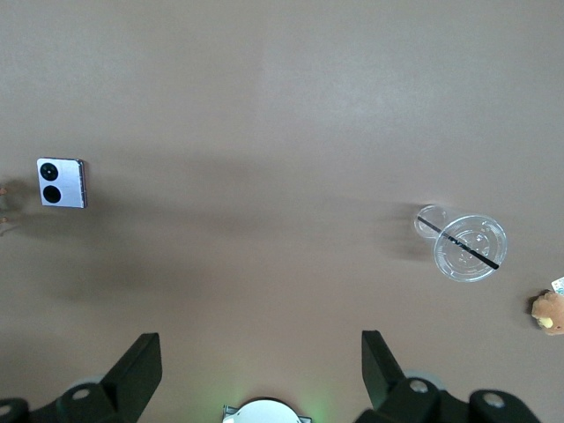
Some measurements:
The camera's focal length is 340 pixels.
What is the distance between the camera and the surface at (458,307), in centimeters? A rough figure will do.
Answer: The surface at (458,307) sits about 64 cm away.
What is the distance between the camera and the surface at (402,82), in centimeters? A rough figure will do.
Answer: The surface at (402,82) sits about 54 cm away.
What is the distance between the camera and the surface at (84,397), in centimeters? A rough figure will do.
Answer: The surface at (84,397) sits about 10 cm away.
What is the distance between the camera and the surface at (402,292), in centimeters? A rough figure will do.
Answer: The surface at (402,292) sits about 63 cm away.
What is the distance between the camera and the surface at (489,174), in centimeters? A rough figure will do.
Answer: The surface at (489,174) sits about 57 cm away.
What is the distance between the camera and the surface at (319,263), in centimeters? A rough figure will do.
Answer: The surface at (319,263) sits about 62 cm away.
